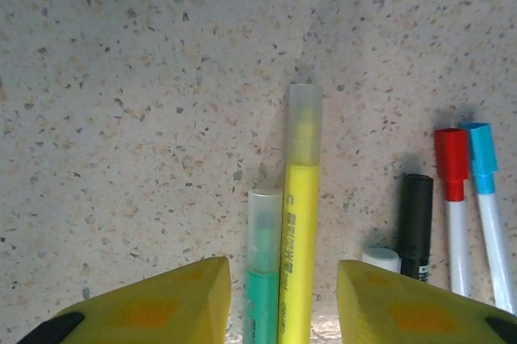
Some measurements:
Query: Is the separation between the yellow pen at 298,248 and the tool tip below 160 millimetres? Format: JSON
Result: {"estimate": true}
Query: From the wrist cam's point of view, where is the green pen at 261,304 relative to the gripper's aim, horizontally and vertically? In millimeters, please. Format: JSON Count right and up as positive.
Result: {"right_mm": -9, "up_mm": -64}
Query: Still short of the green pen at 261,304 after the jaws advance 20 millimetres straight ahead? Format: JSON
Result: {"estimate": true}
